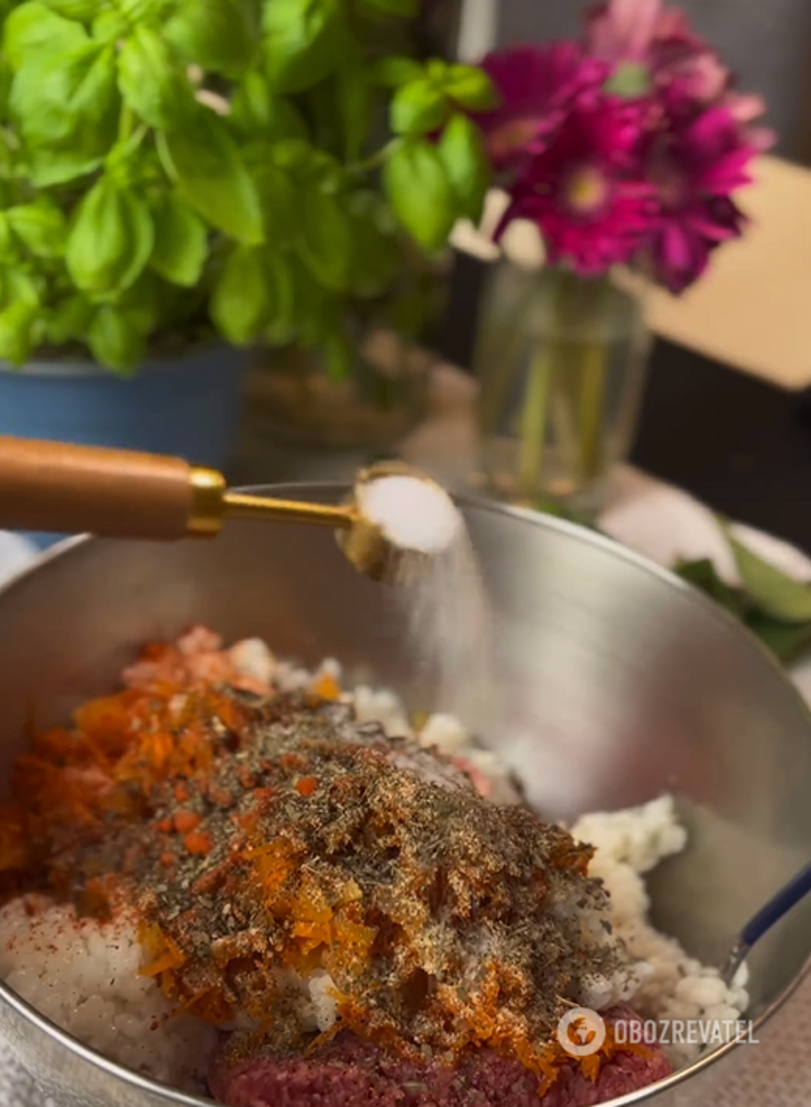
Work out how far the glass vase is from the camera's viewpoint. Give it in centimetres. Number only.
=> 91.7
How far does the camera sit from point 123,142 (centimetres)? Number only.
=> 71.9
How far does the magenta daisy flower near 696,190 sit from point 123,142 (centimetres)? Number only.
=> 28.0
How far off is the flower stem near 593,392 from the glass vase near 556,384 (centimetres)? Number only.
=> 2.0
